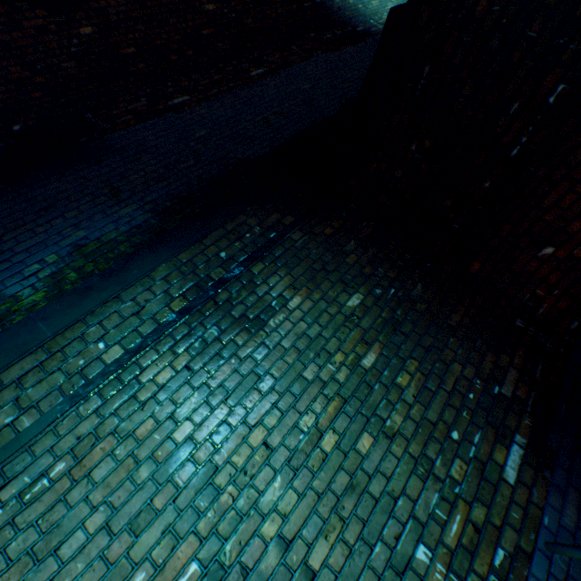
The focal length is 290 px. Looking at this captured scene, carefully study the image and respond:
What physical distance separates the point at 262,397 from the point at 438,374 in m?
1.35

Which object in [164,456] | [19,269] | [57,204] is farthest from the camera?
[57,204]

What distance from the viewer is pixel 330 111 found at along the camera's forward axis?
4.30 metres

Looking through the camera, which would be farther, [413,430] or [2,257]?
[2,257]

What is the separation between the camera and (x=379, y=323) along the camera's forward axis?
2420 millimetres

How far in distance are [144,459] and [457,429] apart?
2054mm

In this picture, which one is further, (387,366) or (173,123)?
(173,123)

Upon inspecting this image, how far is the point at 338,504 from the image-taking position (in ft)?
5.65

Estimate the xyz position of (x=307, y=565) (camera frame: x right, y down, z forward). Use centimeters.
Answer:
(9, 148, 156)

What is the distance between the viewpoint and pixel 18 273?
2.31 m

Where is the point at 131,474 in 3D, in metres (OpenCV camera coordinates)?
(-0.93, 1.07, 1.69)

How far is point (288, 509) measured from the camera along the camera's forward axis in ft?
5.52

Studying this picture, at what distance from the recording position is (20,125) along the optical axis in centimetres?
320

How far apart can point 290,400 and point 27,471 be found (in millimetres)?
1555

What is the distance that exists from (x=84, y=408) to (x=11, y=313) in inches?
38.6

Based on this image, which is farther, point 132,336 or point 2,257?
point 2,257

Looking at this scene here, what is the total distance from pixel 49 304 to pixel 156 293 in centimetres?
75

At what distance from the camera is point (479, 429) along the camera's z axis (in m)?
2.04

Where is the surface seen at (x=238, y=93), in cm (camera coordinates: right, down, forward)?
(-76, -286, 423)

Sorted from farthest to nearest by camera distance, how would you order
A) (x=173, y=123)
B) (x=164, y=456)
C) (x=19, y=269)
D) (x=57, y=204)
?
(x=173, y=123), (x=57, y=204), (x=19, y=269), (x=164, y=456)

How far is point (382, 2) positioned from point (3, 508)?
10.9 m

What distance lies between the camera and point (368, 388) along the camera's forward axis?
2117 millimetres

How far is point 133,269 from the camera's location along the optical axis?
243cm
